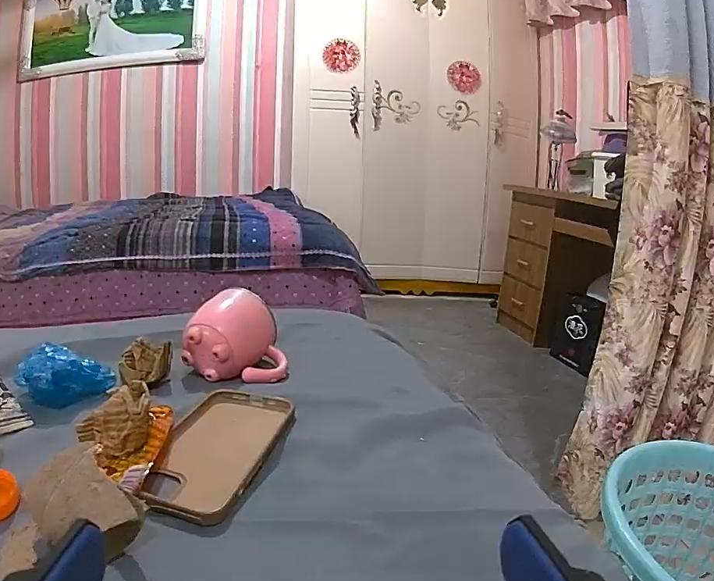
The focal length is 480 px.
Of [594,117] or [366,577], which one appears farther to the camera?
[594,117]

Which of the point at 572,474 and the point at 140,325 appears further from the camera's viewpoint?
the point at 572,474

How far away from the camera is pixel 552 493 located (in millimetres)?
1068

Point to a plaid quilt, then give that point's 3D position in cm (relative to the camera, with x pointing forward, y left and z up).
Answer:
(112, 250), at (123.9, 68.2, 13.6)

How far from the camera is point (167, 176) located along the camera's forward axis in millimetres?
3036

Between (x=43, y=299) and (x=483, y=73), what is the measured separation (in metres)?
2.717

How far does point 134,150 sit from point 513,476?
3259 mm

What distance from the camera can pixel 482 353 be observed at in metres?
2.056

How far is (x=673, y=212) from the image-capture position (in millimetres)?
732

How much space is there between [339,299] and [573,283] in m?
1.328

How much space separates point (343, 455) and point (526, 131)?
120.38 inches

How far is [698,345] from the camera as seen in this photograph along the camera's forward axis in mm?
811

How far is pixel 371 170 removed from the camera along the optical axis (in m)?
2.747

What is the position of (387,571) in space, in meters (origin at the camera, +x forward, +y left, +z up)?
(0.222, -0.019, -0.145)

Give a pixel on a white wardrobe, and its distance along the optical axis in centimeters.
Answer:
(409, 125), 273.7 centimeters

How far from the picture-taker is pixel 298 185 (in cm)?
266.6

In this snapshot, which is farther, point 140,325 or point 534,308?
point 534,308

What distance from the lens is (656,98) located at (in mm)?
733

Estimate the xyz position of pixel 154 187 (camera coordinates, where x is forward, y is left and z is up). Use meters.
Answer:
(3.028, 1.346, 0.743)
